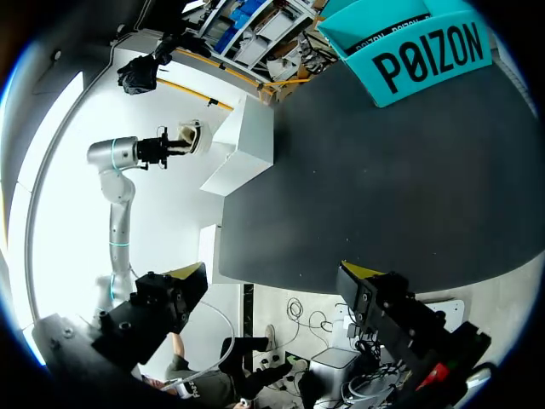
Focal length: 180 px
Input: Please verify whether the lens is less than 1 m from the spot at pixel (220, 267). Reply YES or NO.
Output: YES
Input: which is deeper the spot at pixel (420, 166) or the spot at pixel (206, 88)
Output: The spot at pixel (206, 88) is the more distant one.
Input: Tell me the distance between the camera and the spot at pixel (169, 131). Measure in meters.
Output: Roughly 1.52 m from the viewpoint.
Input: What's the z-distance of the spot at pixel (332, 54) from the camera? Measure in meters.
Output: About 1.24 m from the camera.
